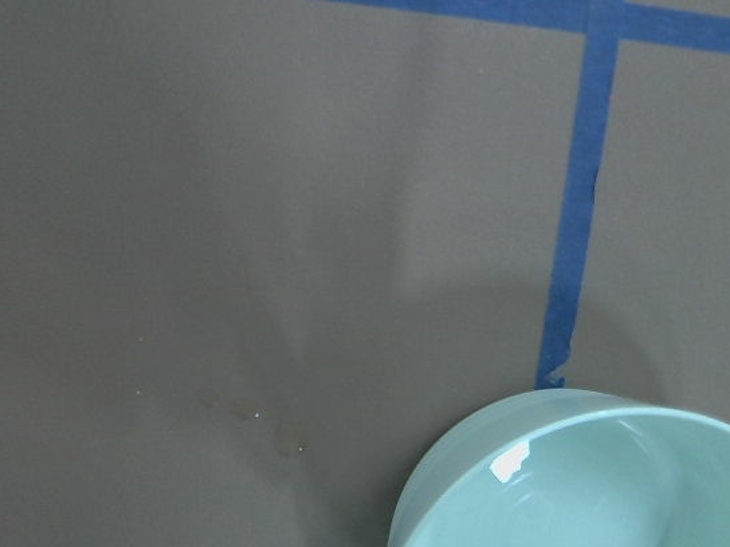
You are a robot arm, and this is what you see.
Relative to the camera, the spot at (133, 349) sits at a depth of 176 mm.
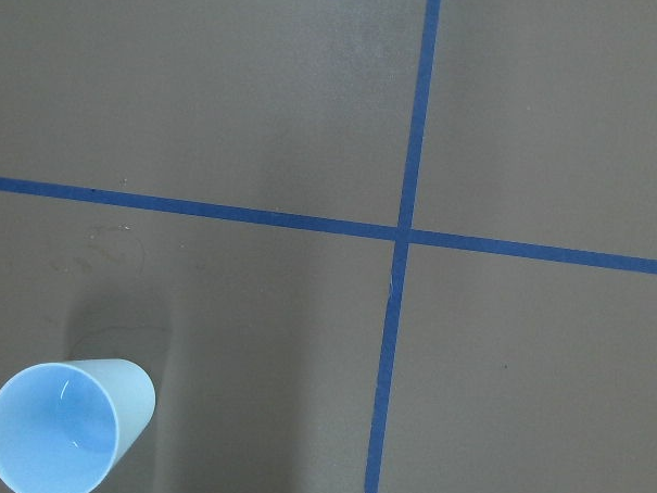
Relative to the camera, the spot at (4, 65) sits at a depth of 378 mm.
